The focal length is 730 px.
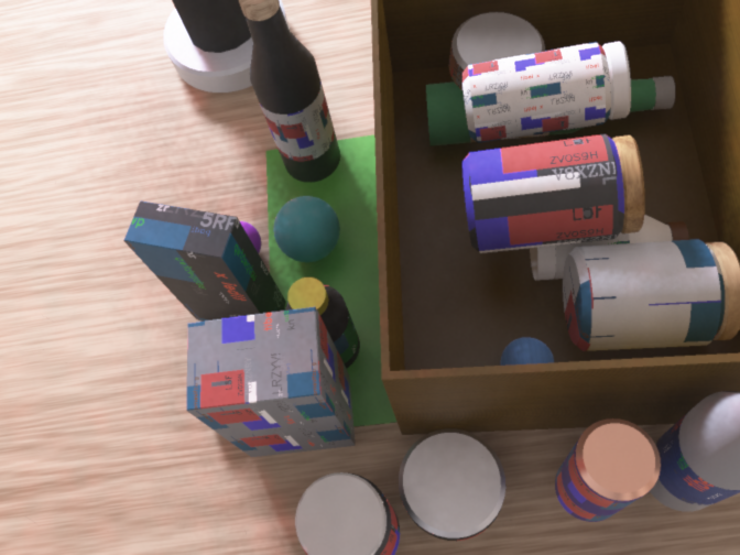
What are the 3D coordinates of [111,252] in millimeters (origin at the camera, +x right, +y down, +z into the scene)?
(-267, -26, 749)

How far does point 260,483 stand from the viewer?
63.4 cm

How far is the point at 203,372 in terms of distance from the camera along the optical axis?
499mm

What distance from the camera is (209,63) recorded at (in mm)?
792

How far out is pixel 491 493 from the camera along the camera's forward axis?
57.5 centimetres

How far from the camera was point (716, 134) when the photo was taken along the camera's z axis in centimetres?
66.2

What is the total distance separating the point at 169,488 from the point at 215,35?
46.3 centimetres

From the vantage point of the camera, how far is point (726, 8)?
0.621 m

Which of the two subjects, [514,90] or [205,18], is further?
[205,18]

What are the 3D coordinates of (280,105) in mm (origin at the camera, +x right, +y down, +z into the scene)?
(-78, -151, 637)

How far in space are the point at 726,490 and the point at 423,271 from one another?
313mm

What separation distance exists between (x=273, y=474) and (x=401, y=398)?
0.575 ft

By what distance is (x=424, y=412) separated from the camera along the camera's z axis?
1.853 feet

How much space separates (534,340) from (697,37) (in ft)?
1.086

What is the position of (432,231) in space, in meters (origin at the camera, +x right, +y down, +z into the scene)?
(0.060, -0.044, 0.711)

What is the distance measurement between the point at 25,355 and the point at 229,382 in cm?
32.7

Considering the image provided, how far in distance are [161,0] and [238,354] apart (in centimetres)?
57.6

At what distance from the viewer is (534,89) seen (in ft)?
1.948

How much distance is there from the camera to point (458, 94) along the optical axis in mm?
701
